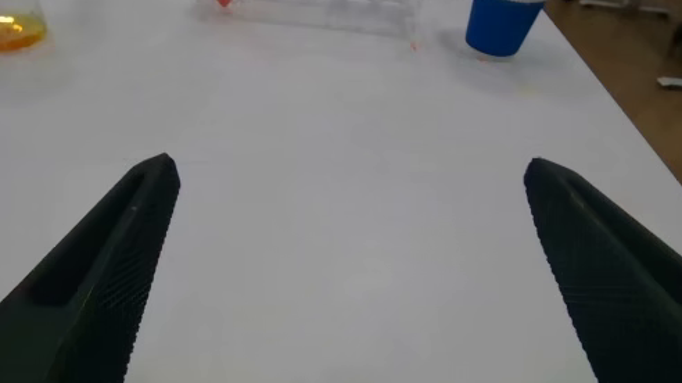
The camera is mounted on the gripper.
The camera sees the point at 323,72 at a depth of 0.439 m.
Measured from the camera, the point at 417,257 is 0.291 m away.
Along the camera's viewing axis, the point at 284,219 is 0.299 m out.
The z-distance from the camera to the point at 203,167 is 0.323 m.
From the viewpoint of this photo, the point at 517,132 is 0.406 m away.
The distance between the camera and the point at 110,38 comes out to 0.437 m.
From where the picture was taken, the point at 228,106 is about 0.380 m away.
